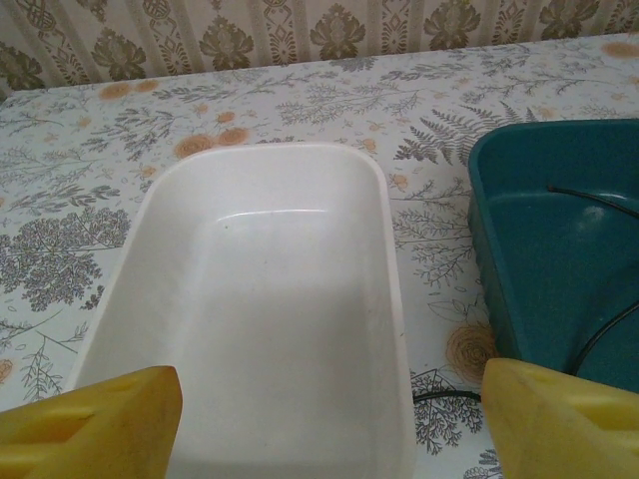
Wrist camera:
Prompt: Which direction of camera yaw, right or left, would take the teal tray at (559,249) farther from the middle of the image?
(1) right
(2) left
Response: 2

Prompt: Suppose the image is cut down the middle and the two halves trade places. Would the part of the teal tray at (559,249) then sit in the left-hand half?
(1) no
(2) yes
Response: 2

